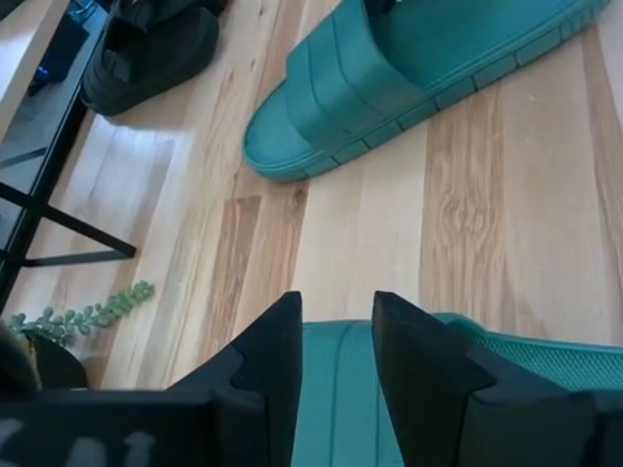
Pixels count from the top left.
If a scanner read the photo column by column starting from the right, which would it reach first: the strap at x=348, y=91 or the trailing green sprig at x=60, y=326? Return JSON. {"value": "the strap"}
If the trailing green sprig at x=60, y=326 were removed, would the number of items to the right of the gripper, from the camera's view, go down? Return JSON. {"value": "no"}
